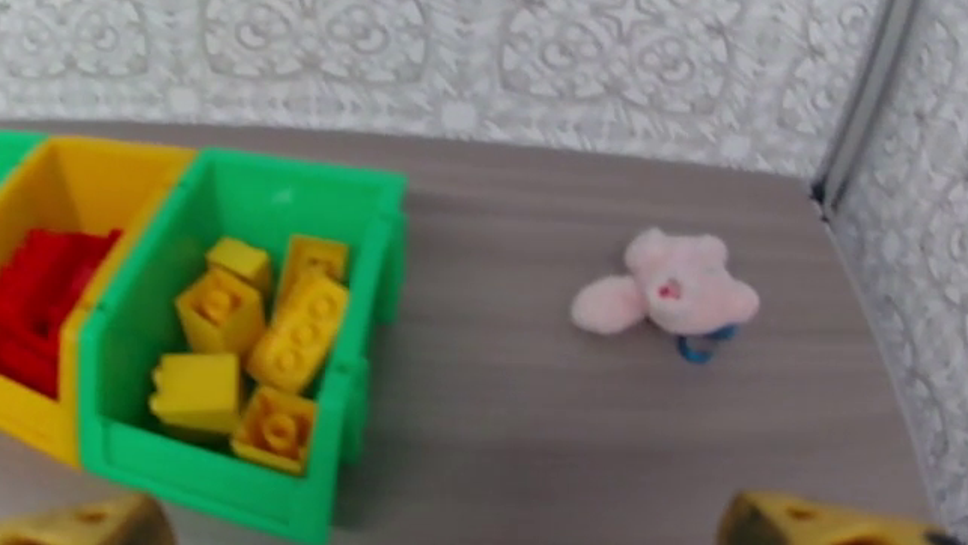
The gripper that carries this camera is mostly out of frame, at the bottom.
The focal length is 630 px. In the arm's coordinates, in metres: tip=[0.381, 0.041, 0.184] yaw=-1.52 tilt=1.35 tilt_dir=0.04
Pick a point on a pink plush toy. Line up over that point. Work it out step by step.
Pink plush toy: at (676, 285)
Going straight down, the gripper lands: below the image
Gap right in the image ≈ 0.126 m
Gap up in the image ≈ 0.195 m
Image right, in the arm's axes = (cos(yaw), sin(yaw)) = (cos(-1.52), sin(-1.52)) = (0.051, -0.999)
Image up, in the arm's axes = (-sin(yaw), cos(yaw)) = (0.999, 0.051)
Move = gap right · image right + gap up · image up = 0.126 · (0.051, -0.999) + 0.195 · (0.999, 0.051) = (0.201, -0.116) m
New position = tip + move = (0.381, 0.041) + (0.201, -0.116) = (0.582, -0.075) m
Length of the move = √(0.201² + (-0.116)²) = 0.232 m
Already lined up (within 0.02 m)? 0.232 ≥ 0.02, so no
